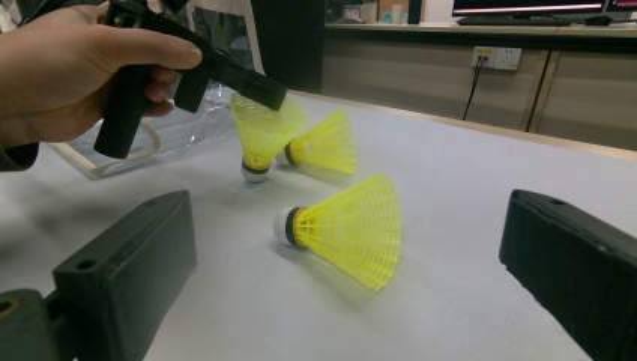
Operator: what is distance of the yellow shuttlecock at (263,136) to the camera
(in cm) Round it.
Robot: 28
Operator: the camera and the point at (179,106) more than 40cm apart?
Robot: no
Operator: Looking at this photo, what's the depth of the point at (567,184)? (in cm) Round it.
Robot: 29
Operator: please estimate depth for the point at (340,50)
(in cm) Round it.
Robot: 186
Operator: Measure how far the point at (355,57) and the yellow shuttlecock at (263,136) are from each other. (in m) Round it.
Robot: 1.68
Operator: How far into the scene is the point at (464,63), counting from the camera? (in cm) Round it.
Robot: 145
